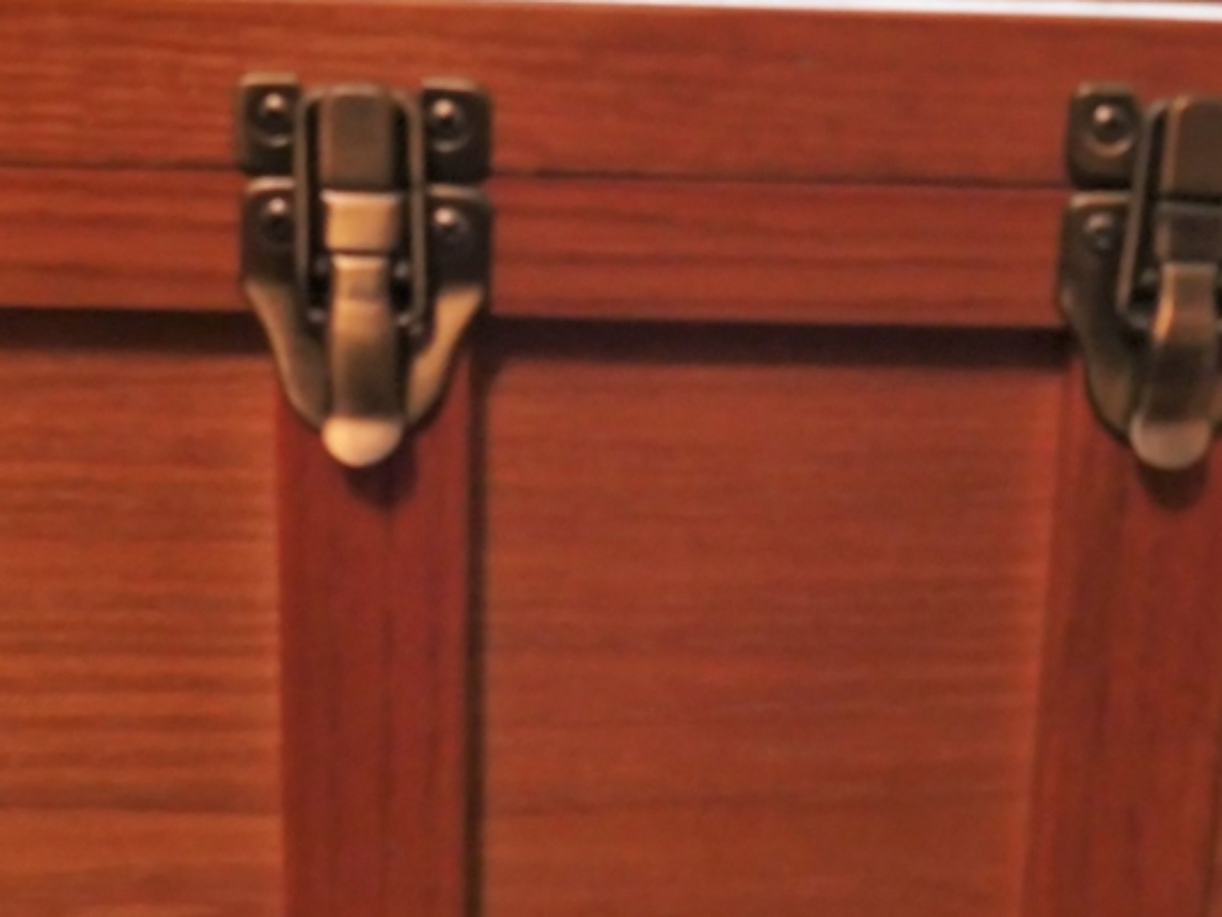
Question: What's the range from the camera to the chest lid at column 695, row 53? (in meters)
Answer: 0.475 m

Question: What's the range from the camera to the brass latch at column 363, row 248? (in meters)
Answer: 0.476 m

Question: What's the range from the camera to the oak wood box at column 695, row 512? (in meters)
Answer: 0.505 m

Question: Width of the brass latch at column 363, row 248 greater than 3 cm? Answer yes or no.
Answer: yes

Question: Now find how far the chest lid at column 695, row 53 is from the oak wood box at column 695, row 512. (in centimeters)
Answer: 8.4 cm

